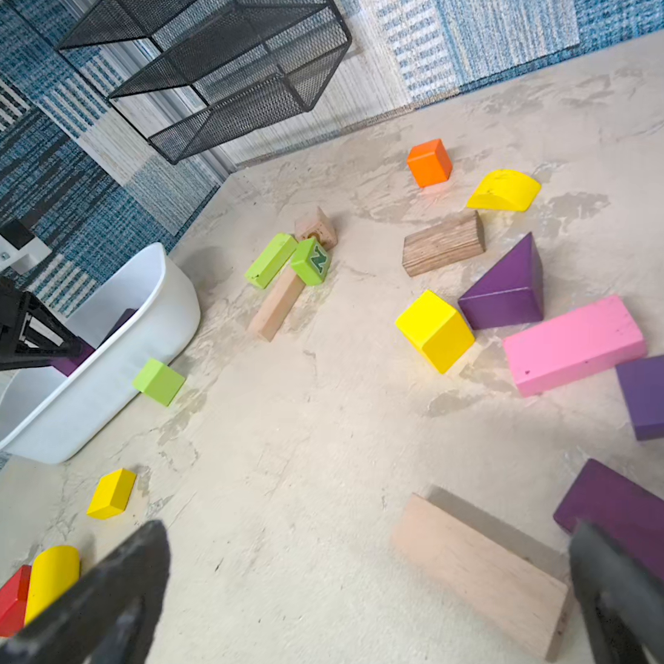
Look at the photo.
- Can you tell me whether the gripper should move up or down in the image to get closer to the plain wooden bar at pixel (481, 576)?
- down
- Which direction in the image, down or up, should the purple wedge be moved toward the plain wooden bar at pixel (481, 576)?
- down
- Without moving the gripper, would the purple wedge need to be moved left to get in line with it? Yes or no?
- yes
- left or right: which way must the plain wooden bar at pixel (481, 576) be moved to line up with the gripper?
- left
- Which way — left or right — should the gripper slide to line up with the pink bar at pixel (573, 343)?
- right
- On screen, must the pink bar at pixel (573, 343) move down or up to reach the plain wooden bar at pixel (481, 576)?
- down
